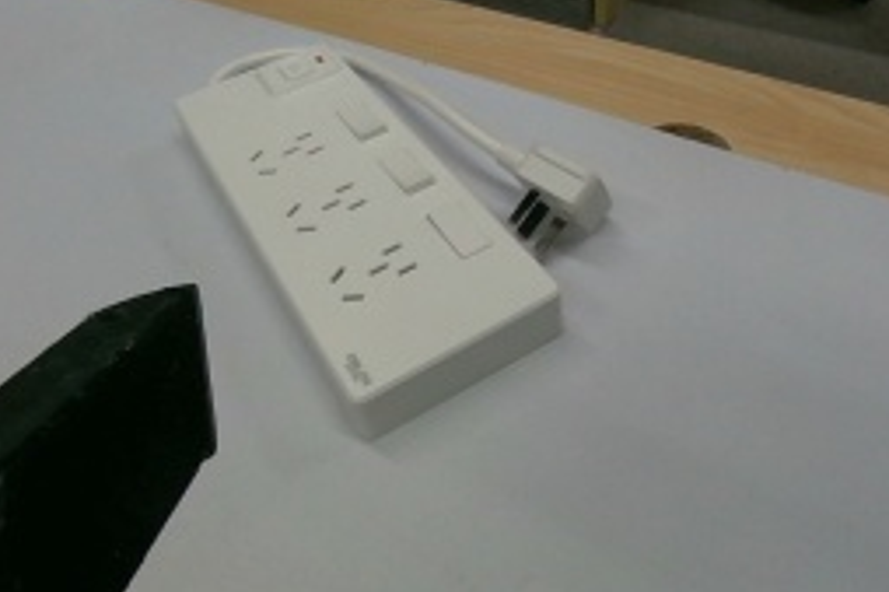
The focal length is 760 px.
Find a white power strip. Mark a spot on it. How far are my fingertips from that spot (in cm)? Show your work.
Where the fingertips would meet: at (545, 306), depth ≈ 11.2 cm
White power strip: at (421, 296), depth ≈ 27.9 cm
Forward = object depth − fingertip depth = 27.9 − 11.2 = 16.7 cm
Right of the fingertips ≈ -3.2 cm
Down from the fingertips ≈ 0.6 cm
Distance = √(forward² + right² + down²) = √(16.7² + (-3.2)² + 0.6²) = 17.0 cm
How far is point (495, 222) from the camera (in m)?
0.301
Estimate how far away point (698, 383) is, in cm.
27.5
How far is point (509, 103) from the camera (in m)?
0.396
